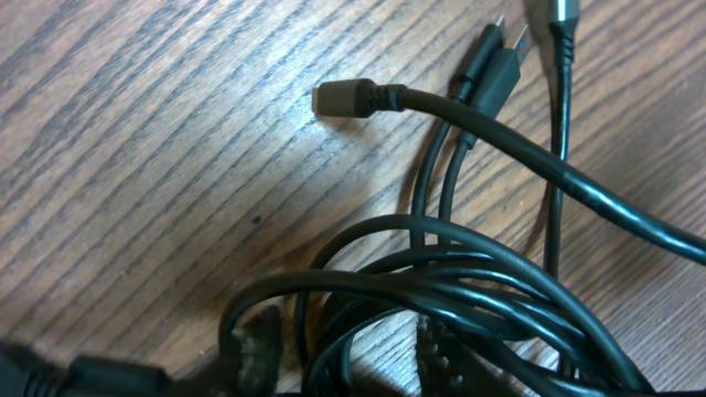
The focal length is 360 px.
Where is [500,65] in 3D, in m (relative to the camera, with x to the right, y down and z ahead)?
(0.053, -0.048, 0.129)

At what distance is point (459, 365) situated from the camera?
0.233 feet

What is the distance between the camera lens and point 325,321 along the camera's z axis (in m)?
0.111

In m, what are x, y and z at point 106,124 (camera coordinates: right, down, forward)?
(-0.082, -0.025, 0.118)

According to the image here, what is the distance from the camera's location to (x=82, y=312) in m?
0.120

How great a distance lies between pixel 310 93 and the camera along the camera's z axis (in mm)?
127

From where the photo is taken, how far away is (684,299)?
153mm

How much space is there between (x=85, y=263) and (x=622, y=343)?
0.690 feet

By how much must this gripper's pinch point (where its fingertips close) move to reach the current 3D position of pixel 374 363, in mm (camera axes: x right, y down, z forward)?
(9, 28, 40)

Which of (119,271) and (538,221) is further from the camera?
(538,221)

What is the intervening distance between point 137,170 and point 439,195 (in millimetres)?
107

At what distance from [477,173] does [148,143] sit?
0.387 feet

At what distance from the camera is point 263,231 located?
12.7 centimetres

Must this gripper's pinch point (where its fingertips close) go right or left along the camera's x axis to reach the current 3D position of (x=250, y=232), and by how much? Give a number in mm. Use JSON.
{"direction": "left", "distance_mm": 35}

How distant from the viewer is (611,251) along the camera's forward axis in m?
0.147

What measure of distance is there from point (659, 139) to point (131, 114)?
0.203m

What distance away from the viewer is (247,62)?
123 millimetres

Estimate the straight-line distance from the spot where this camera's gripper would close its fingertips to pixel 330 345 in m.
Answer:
0.017

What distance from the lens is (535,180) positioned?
141 millimetres

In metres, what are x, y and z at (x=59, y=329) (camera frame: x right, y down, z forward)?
(-0.099, 0.044, 0.119)

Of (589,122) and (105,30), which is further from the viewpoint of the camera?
(589,122)

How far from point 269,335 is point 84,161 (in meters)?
0.087

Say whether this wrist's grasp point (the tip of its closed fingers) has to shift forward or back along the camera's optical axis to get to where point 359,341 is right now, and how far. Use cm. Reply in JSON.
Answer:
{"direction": "forward", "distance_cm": 3.9}

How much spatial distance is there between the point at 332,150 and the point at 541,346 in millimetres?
115

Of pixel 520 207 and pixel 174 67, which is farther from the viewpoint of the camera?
pixel 520 207
